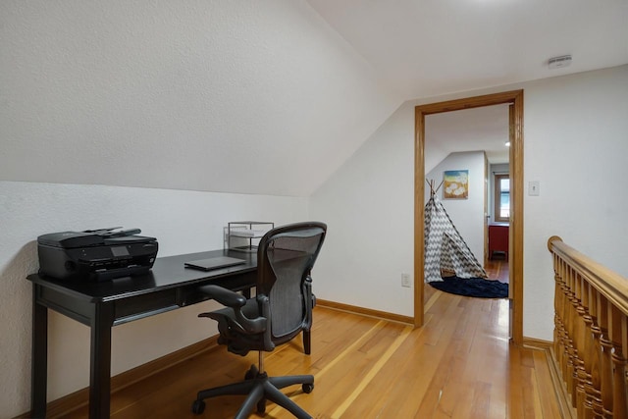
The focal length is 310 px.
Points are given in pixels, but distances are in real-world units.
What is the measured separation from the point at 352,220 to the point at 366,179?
1.46 feet

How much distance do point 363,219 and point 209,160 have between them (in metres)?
1.68

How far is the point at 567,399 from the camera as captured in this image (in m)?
1.64

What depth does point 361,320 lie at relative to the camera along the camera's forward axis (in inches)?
119

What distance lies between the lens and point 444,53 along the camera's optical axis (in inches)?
81.0

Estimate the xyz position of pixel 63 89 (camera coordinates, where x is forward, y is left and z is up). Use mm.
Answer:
(1257, 1008, 481)

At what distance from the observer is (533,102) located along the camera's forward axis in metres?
2.46

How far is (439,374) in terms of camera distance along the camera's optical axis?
2066 mm

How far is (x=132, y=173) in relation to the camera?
1787 millimetres

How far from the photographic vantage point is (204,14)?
1.34 meters

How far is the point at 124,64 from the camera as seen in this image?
4.30ft

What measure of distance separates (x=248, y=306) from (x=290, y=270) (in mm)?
313

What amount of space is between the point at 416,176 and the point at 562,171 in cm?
107

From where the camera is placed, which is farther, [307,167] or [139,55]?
[307,167]

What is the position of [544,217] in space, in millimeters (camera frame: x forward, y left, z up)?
(2432, -1789, -61)

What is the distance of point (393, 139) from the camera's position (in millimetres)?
2994

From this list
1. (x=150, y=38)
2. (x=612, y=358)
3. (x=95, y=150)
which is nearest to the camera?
(x=612, y=358)

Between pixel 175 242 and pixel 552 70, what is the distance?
2.94 m

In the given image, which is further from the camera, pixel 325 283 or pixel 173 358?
pixel 325 283

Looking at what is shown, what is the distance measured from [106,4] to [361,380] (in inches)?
89.0

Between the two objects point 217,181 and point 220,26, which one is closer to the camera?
point 220,26

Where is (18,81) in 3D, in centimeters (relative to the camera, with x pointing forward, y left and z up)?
(115, 109, 47)

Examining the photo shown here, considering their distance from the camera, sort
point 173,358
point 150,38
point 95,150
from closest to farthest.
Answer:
point 150,38, point 95,150, point 173,358
